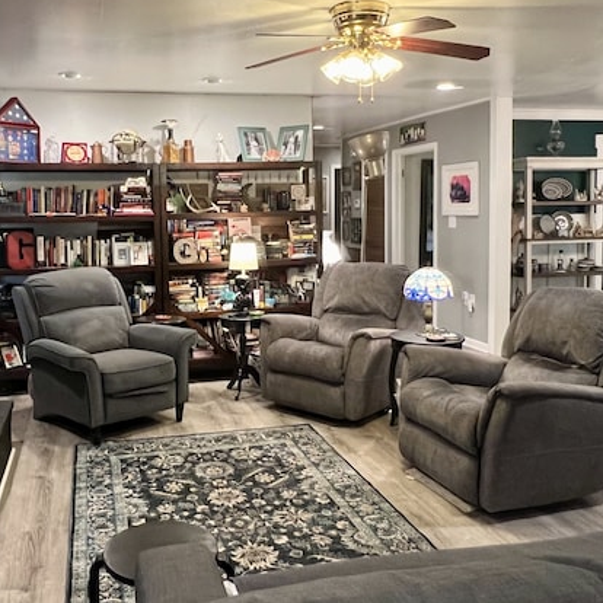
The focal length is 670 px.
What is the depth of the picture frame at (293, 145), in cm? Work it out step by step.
Edge pixels: (294, 125), (294, 161)
Physical size: about 30.6 cm
Size in pixels = 161 - 125 = 36 px
Depth = focal length * physical size / size in pixels = 670 * 30.6 / 36 = 569.5 cm
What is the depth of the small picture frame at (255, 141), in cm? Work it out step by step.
Edge pixels: (239, 144), (273, 144)
Physical size: about 29.0 cm
Size in pixels = 273 - 239 = 34 px
Depth = focal length * physical size / size in pixels = 670 * 29.0 / 34 = 571.5 cm
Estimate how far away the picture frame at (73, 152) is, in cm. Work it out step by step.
Edge pixels: (60, 152), (88, 152)
Physical size: about 22.0 cm
Size in pixels = 88 - 60 = 28 px
Depth = focal length * physical size / size in pixels = 670 * 22.0 / 28 = 526.4 cm
